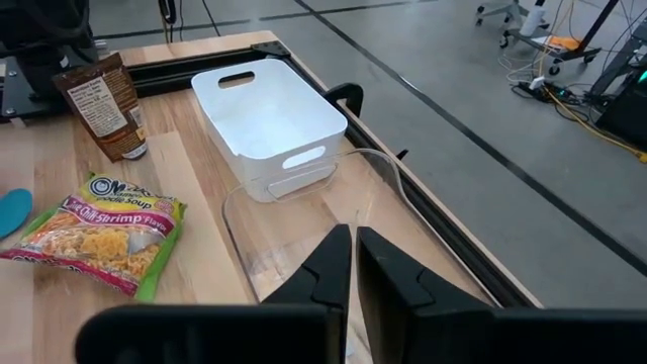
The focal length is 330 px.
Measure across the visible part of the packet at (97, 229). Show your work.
Real span ≈ 13.6 cm
Opposite edges: (43, 213), (170, 251)
Span in the image = √((170 − 43)² + (251 − 213)²) = 133 px
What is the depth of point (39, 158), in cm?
42.4
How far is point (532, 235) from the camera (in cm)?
154.8
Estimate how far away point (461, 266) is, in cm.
37.1
